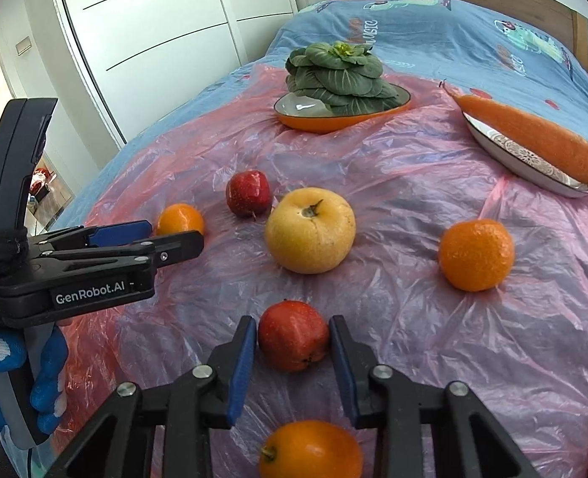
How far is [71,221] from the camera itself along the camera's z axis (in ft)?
1.019

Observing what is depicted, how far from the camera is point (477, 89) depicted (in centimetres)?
30.9

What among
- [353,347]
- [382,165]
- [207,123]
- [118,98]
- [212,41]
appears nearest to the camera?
[353,347]

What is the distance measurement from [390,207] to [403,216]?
11mm

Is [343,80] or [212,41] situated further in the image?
[212,41]

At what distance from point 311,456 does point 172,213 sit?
178 mm

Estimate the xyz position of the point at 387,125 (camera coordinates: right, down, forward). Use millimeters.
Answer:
(85, -104, 211)

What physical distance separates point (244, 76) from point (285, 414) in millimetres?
711

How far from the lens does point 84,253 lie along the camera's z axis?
0.335 feet

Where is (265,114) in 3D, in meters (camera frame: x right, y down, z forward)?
(-0.037, -0.168, 0.318)

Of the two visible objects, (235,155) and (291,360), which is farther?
(235,155)

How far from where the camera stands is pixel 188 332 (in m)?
0.136

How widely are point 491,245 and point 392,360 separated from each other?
75mm

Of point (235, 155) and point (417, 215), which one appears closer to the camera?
point (417, 215)

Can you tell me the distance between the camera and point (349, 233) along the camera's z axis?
0.466 feet

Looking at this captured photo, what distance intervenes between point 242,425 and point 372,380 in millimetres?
71

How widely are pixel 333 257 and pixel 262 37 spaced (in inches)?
58.27

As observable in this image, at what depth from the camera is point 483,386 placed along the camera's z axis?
8.1 centimetres

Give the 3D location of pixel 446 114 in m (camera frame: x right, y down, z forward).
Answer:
(0.163, -0.137, 0.221)

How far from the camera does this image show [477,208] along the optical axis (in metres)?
0.146

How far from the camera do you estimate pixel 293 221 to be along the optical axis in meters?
0.141

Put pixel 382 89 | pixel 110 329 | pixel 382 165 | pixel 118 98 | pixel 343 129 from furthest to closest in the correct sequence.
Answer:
pixel 118 98 > pixel 382 89 > pixel 343 129 > pixel 382 165 > pixel 110 329

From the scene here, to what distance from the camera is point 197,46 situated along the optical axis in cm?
82.3
